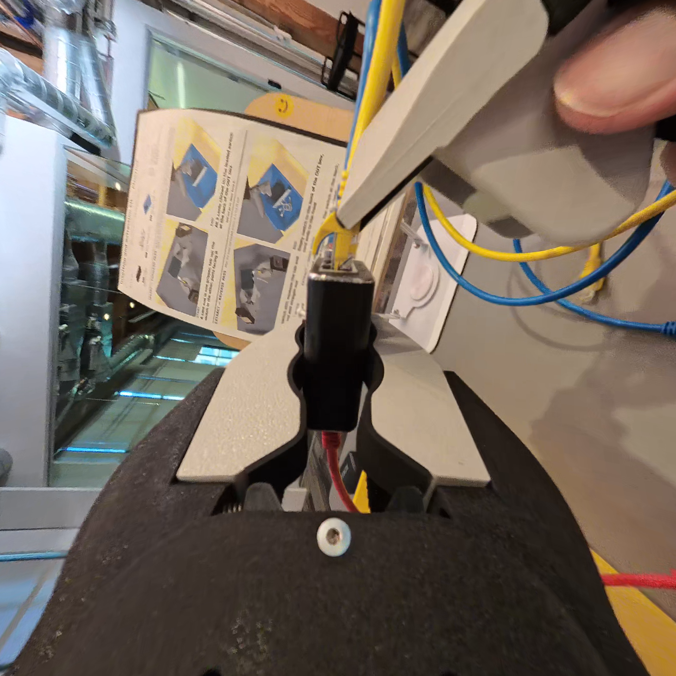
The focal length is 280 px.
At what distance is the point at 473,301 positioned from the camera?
395mm

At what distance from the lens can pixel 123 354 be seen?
4.67 meters

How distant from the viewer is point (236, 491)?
0.06m

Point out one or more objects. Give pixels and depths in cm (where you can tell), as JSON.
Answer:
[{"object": "yellow plug", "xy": [342, 241], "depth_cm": 8.9}, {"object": "red cord", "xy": [335, 464]}, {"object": "small black switch", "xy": [338, 329], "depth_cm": 9.1}, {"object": "grey table", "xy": [548, 384], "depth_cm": 28.3}, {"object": "brown board", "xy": [303, 108], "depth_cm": 36.0}]

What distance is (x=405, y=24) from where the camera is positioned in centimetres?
293.5

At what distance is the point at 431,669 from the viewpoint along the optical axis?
0.04 meters

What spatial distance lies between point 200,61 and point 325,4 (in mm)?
1891

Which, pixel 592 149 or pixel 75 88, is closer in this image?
pixel 592 149

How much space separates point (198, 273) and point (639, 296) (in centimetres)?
48.6

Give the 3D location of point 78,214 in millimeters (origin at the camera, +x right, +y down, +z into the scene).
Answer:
(-2765, -1314, 3021)

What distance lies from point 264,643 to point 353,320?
0.235ft

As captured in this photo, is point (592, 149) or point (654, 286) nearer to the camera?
point (592, 149)

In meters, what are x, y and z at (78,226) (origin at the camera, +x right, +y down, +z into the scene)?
(-2.797, -1.206, 3.060)

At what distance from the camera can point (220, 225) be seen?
39.3cm

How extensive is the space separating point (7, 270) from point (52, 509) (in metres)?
2.04

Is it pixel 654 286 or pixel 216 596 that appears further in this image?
pixel 654 286

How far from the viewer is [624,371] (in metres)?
0.23

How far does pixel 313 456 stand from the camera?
10.559 feet
